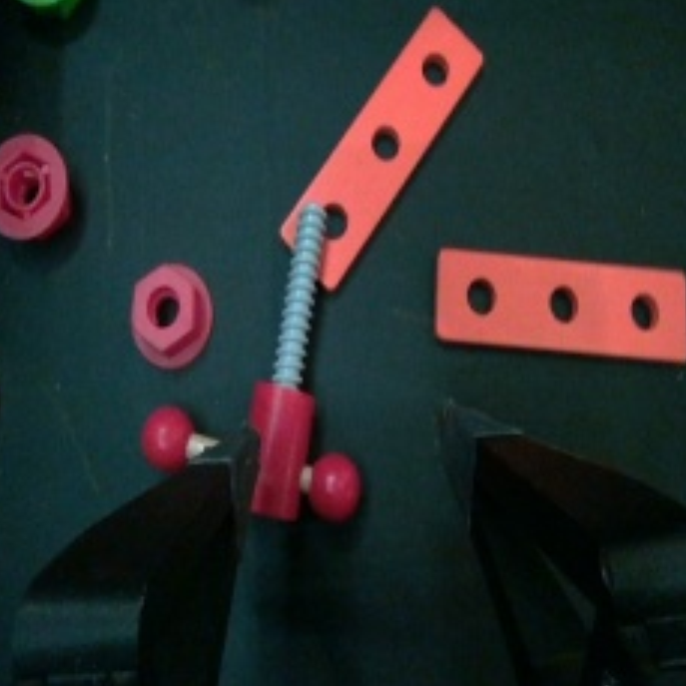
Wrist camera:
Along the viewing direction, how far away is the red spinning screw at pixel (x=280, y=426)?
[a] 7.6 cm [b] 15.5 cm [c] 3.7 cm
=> b
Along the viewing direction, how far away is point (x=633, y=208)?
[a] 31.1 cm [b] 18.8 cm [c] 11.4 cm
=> b
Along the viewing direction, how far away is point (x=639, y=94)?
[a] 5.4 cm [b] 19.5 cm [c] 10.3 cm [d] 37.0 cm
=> b
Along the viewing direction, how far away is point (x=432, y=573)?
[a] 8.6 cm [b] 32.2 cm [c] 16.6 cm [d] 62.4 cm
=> c
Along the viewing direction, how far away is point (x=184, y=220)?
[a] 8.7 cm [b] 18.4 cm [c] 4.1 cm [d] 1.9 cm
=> b
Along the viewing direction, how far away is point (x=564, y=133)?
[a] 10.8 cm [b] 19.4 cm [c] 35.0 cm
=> b
